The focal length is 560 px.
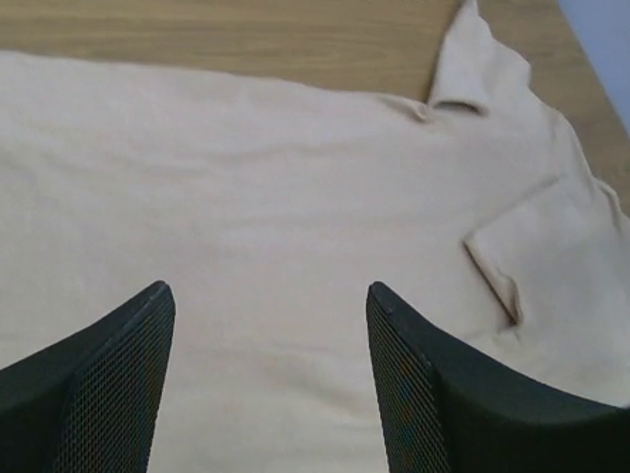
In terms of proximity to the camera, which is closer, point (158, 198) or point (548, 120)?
point (158, 198)

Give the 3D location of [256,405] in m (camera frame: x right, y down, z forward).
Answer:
(-0.035, 0.100, 0.329)

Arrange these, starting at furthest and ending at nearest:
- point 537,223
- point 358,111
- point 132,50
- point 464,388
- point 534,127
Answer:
point 534,127 → point 537,223 → point 358,111 → point 132,50 → point 464,388

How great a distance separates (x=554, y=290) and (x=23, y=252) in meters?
0.434

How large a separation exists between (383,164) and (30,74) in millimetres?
269

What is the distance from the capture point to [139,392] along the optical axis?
11.5 centimetres

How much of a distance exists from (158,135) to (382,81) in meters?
0.226

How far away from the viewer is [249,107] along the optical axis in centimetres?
41.1

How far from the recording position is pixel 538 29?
0.689m

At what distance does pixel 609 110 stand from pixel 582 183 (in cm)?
16.2

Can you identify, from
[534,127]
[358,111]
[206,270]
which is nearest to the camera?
[206,270]

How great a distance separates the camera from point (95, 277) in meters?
0.309

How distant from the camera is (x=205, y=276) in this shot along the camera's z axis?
0.343 meters

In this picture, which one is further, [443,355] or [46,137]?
[46,137]

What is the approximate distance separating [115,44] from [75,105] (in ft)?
0.196

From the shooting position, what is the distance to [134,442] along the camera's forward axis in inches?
4.38

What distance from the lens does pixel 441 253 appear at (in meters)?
0.455

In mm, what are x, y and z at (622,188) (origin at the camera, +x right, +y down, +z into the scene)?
(349, -55, 643)

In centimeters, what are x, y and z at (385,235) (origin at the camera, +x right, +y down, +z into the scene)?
(5.4, -0.1, 43.2)

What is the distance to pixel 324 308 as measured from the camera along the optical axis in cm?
37.8

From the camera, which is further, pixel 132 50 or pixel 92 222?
pixel 132 50

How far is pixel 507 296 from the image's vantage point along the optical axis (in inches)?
18.50

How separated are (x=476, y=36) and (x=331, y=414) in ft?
1.471
